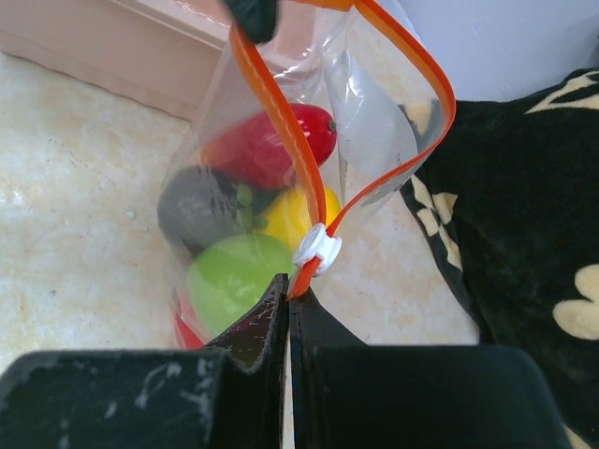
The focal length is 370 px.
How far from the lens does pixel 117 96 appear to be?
0.37 m

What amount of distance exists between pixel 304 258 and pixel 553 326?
0.39 meters

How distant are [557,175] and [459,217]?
124 mm

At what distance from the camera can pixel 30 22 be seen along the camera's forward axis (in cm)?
28.7

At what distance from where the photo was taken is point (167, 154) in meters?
0.37

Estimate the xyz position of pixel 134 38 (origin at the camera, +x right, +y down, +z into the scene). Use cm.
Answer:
(-12.9, -14.7, 28.3)

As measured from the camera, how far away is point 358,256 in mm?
438

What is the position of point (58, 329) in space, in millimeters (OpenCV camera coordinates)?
(-187, 79, 282)

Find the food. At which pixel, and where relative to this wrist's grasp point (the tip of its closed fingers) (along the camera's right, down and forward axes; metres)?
[234,276], offset (-0.030, 0.005, 0.042)

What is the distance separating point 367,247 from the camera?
0.45m

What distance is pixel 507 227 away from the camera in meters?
0.42

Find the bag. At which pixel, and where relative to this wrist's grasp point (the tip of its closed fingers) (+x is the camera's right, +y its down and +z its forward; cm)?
(374, 122), offset (5.8, -9.6, 11.3)

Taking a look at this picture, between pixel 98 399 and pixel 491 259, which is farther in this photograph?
pixel 491 259

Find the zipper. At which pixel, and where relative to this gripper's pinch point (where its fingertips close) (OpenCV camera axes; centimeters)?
(281, 117), offset (-0.3, -6.0, -1.8)

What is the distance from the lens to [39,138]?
0.32 metres

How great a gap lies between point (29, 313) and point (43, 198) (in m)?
0.10

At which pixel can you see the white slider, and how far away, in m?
[318, 248], 0.113 m

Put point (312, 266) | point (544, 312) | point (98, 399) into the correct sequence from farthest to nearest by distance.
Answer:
point (544, 312) > point (312, 266) > point (98, 399)

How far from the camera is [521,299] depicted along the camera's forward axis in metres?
0.41

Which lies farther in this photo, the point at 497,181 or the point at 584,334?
the point at 497,181

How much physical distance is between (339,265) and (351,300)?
42mm
